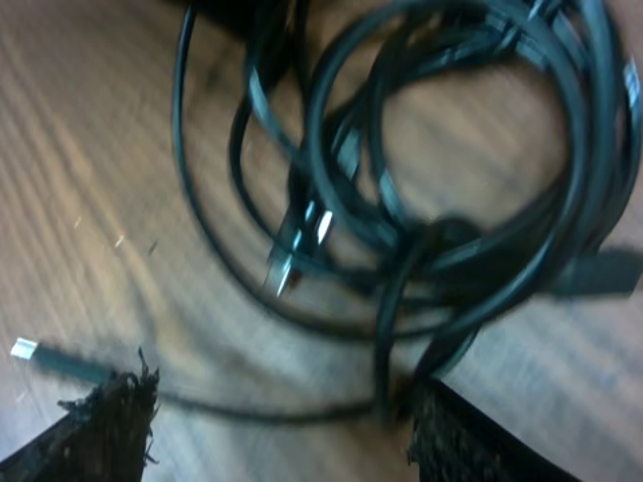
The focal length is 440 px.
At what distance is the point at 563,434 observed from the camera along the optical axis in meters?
0.130

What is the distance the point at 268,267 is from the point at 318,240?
0.019 m

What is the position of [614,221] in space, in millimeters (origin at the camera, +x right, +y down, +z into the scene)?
(88, -6, 138)

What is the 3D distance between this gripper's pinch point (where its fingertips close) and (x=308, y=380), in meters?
0.046

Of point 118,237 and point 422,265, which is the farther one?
point 118,237

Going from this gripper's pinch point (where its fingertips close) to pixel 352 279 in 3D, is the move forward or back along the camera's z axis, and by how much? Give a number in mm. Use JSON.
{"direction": "forward", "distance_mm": 47}

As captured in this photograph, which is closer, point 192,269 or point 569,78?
point 569,78

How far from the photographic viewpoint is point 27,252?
6.18 inches

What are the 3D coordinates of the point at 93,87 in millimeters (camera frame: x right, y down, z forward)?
(-92, -62, 168)

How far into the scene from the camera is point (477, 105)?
151mm

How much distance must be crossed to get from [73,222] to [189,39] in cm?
8.5

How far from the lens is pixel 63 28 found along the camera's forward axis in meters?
0.175

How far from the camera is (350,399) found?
137 mm

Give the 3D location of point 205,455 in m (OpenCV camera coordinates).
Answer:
(-0.038, 0.070, 0.138)

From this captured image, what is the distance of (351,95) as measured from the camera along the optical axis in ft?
0.505

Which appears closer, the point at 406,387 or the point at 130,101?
the point at 406,387

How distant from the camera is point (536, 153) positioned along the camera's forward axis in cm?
14.6

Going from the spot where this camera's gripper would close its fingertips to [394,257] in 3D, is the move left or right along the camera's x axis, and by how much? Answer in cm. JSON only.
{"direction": "right", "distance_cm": 3.0}

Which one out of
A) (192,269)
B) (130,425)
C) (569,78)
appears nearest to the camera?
(130,425)

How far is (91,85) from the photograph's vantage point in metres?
0.168

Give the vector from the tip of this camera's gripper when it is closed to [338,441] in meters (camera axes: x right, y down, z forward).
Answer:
(0.013, 0.028, 0.041)

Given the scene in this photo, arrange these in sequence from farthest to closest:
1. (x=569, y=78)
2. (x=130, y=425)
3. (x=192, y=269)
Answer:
1. (x=192, y=269)
2. (x=569, y=78)
3. (x=130, y=425)

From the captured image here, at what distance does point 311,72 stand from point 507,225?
0.278 feet

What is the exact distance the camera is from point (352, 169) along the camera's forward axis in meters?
0.146

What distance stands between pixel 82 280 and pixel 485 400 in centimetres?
14.2

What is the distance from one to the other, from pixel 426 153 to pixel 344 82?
0.128 feet

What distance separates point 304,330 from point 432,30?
10.9 centimetres
